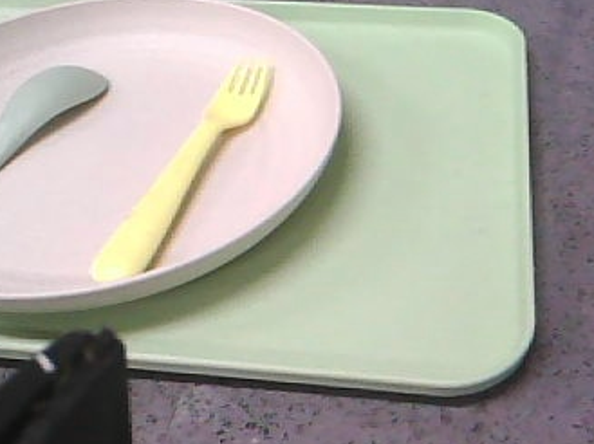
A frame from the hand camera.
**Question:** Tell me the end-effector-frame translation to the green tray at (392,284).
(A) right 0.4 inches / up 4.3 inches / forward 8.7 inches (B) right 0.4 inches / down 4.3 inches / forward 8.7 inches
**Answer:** (B) right 0.4 inches / down 4.3 inches / forward 8.7 inches

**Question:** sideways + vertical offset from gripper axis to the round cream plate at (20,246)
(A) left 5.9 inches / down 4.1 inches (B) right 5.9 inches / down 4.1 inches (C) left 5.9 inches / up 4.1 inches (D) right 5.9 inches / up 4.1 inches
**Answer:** (A) left 5.9 inches / down 4.1 inches

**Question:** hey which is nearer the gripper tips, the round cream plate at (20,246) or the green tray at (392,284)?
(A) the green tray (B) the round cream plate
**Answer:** (A) the green tray

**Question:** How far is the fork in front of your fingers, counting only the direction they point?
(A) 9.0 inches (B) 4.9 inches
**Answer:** (A) 9.0 inches

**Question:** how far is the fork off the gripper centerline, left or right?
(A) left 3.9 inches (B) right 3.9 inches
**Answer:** (A) left 3.9 inches

